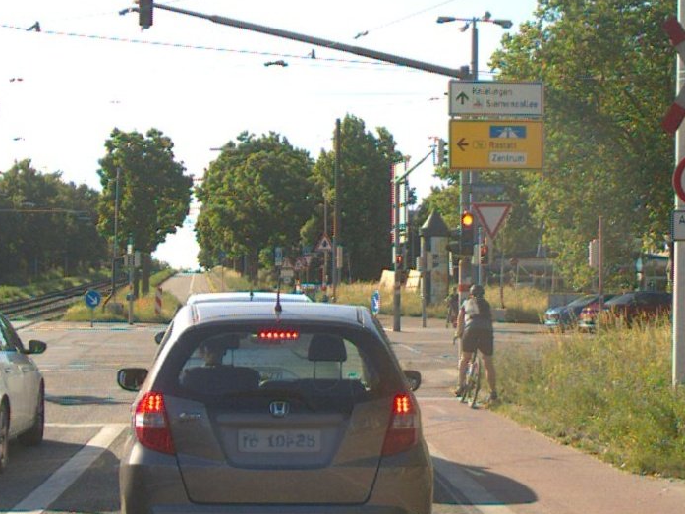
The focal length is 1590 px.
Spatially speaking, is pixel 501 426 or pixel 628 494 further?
pixel 501 426

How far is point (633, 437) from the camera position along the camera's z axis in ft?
51.5

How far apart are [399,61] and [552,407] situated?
13496 mm

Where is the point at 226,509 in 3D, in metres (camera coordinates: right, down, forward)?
(-0.59, 1.22, 8.00)

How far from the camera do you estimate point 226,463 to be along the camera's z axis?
26.1 feet

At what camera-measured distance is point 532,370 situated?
2244cm

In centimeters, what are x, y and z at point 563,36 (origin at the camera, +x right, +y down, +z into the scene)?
(1107, -1051, 8031)

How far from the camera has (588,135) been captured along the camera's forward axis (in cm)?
7807

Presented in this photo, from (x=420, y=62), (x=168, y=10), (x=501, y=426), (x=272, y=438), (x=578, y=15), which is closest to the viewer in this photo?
(x=272, y=438)

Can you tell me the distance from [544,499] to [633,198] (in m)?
66.3

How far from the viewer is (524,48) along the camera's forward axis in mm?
80112

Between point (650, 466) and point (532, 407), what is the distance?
19.7 ft

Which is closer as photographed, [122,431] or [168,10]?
[122,431]

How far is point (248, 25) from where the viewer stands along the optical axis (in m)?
30.2

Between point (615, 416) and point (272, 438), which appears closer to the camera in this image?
point (272, 438)

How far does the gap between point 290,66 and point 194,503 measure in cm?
2165

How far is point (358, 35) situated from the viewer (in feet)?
85.6

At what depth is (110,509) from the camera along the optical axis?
11407 millimetres

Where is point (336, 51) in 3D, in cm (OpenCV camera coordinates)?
(-11, -381, 3099)

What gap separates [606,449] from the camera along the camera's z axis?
16.6 metres

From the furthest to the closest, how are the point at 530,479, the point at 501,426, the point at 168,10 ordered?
the point at 168,10 > the point at 501,426 > the point at 530,479

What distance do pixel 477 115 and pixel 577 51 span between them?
49216 millimetres

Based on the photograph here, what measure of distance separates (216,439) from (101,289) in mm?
50528
